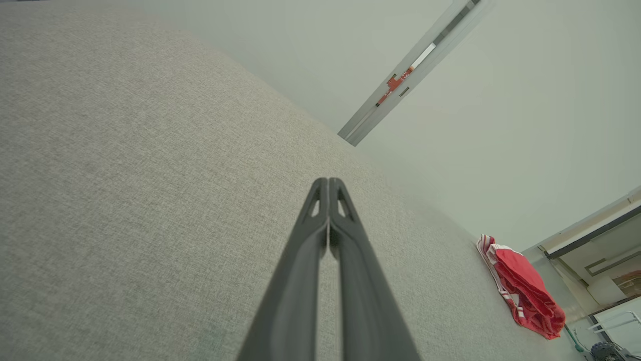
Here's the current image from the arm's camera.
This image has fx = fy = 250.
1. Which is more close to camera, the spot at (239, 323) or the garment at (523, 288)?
The spot at (239, 323)
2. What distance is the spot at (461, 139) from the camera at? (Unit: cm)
79.6 cm
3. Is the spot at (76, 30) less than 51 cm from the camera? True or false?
True
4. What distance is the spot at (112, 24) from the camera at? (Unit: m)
0.294 m
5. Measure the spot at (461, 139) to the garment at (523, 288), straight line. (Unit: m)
0.483 m
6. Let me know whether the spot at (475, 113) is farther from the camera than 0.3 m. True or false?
True
